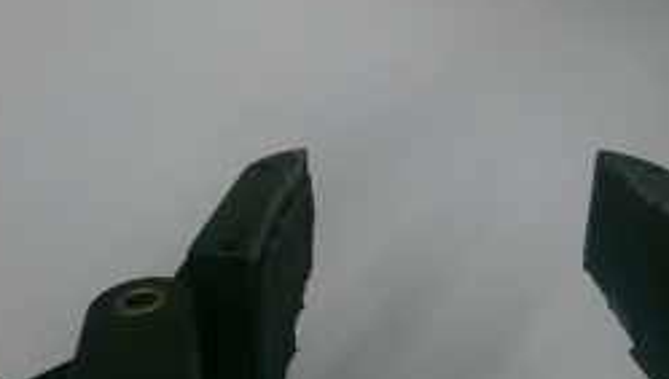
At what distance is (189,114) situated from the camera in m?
0.220

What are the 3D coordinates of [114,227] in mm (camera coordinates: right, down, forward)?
(-70, 12, 195)

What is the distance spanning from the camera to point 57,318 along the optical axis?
18.0cm

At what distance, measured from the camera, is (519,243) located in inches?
7.66

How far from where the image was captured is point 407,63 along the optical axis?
0.235 meters

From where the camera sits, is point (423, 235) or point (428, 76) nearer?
point (423, 235)

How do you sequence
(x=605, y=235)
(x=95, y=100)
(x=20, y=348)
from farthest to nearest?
(x=95, y=100), (x=20, y=348), (x=605, y=235)

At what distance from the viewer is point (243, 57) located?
0.235 metres

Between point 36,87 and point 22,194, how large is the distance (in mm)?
47

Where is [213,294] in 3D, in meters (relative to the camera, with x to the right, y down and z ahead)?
(-0.015, 0.013, 0.075)

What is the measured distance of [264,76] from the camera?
230 millimetres

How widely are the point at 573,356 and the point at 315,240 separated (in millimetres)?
89

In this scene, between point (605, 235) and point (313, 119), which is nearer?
point (605, 235)

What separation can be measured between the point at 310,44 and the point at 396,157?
6.4 cm

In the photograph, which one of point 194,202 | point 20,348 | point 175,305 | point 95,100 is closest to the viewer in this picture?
point 175,305

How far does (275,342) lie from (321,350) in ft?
0.324

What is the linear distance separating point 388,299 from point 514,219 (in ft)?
0.177

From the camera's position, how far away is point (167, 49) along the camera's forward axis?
0.236 metres

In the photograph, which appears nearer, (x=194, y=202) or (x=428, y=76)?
(x=194, y=202)

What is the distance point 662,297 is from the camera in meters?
0.076

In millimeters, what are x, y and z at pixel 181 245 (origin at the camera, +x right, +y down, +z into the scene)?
(-48, 18, 192)

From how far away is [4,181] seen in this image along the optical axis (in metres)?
0.204

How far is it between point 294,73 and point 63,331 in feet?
0.389
